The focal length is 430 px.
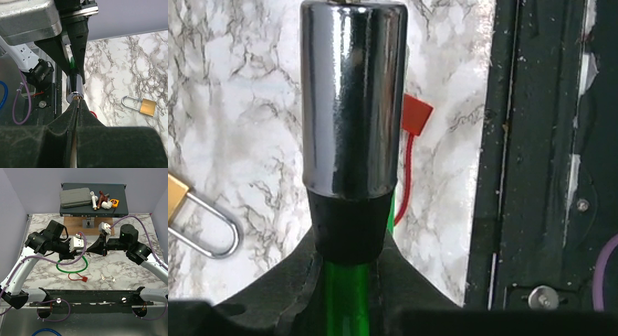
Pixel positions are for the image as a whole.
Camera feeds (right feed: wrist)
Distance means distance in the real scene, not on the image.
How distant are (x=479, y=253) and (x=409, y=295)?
36.7cm

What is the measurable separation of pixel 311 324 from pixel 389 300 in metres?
0.02

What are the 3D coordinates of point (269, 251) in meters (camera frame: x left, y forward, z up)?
(0.124, 0.425, -0.084)

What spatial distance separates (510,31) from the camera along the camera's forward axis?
42.1 centimetres

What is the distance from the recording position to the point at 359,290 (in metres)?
0.10

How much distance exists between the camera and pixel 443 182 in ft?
1.40

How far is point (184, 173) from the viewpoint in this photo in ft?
1.37

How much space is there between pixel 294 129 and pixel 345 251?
335mm

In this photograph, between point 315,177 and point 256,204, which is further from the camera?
point 256,204

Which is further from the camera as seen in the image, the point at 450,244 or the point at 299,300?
the point at 450,244

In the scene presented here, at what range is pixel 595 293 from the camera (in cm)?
43.3

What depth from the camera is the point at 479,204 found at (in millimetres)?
434

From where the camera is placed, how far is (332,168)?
91 mm

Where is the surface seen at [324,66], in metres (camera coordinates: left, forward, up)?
(0.013, 0.083, 0.019)

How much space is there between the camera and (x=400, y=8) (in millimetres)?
83

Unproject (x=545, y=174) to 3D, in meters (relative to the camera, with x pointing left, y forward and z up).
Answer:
(-0.148, 0.429, -0.007)

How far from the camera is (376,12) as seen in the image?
0.08 meters

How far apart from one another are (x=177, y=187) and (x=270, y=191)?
8.8 centimetres

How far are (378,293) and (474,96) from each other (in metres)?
0.36

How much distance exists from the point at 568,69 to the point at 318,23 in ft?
1.29

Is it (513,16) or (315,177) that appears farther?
(513,16)
